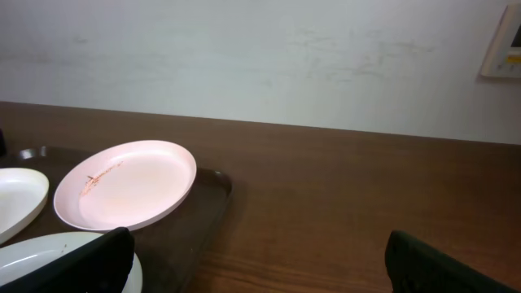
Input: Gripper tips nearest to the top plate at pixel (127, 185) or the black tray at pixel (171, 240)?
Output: The black tray
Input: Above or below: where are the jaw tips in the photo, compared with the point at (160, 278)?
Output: Above
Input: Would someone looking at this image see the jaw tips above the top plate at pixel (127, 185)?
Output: No
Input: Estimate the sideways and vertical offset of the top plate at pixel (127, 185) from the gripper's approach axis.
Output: Left by 19.8 cm; down by 14.8 cm
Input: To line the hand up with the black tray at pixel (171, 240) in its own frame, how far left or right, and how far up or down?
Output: Left by 10.5 cm; down by 16.3 cm
